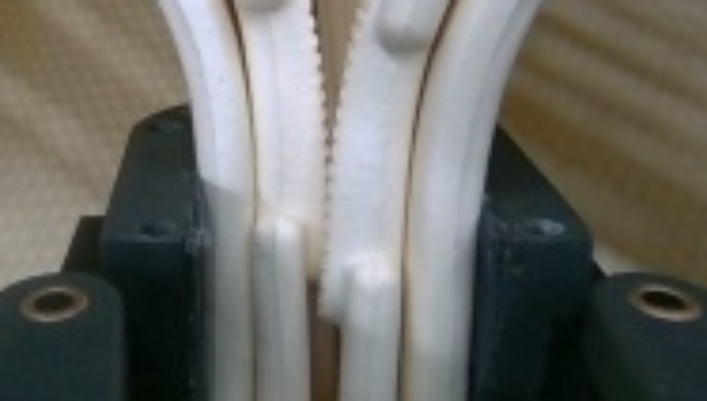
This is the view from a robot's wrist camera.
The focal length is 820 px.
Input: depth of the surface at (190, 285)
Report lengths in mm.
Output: Around 75 millimeters.
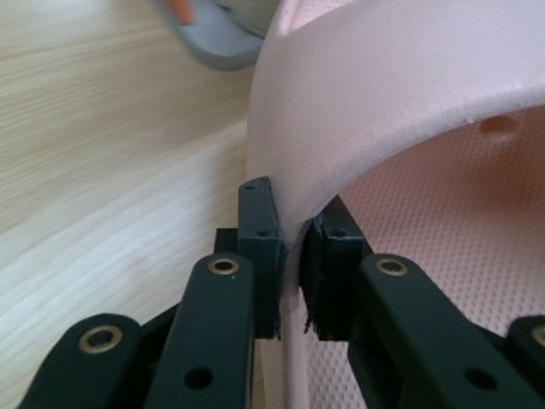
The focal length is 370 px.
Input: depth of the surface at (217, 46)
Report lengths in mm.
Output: Around 217 millimeters.
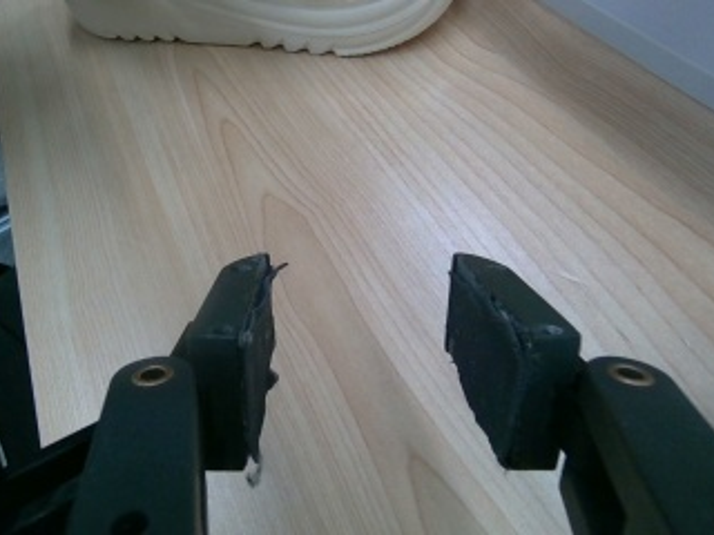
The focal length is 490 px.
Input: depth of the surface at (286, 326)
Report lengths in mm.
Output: Around 189 millimeters.
